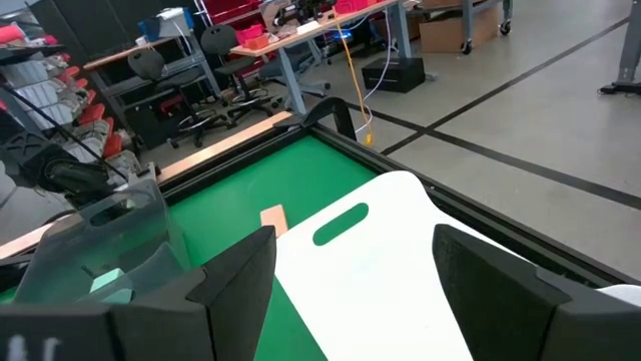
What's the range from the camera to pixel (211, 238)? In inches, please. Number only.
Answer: 16.6
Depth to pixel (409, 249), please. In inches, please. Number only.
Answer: 11.6
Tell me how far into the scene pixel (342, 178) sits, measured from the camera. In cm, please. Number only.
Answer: 44.4
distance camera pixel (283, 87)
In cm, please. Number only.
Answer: 367.4
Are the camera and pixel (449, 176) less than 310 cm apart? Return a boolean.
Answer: True
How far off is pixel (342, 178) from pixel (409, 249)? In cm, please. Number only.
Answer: 17.1
